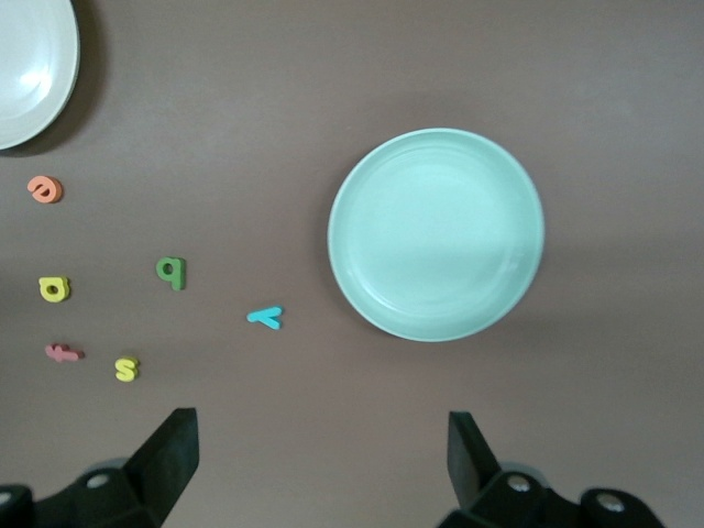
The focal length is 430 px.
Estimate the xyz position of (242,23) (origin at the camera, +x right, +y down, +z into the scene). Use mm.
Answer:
(-101, -217, 379)

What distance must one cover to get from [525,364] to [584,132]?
237 millimetres

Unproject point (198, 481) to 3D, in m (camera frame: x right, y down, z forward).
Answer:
(-0.177, 0.244, 0.477)

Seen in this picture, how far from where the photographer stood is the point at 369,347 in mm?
442

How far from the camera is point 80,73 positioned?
0.388 metres

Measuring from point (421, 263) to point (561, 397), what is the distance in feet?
0.704

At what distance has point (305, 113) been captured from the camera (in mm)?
395

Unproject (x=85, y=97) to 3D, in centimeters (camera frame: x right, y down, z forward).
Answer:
(-25.1, -15.7, 39.2)

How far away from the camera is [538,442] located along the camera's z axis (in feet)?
1.522

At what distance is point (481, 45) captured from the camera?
383 millimetres

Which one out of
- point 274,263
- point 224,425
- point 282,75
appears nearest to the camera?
point 282,75

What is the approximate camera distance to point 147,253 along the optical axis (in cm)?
42.2

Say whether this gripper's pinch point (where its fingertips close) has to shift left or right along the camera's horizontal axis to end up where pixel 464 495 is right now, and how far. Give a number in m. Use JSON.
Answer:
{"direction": "right", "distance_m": 0.044}

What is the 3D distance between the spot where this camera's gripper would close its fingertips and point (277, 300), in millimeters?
278

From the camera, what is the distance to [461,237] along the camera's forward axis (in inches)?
16.26

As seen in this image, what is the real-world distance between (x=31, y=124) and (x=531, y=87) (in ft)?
1.492

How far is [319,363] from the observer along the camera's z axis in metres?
0.446

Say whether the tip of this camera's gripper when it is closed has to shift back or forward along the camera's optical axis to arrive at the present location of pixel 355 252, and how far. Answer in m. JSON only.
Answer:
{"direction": "forward", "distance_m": 0.247}

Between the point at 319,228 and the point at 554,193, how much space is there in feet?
0.756

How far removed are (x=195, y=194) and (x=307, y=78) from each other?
0.152 metres

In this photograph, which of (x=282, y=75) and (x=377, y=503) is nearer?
(x=282, y=75)

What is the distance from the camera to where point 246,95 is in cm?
39.1

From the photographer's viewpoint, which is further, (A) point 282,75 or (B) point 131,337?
(B) point 131,337

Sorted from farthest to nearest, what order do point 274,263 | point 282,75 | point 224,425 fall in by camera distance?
point 224,425, point 274,263, point 282,75

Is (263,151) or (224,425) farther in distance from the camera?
(224,425)

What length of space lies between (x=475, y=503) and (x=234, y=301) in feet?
1.204

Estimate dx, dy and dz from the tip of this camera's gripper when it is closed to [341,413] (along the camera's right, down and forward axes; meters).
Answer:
(-0.003, 0.099, 0.294)
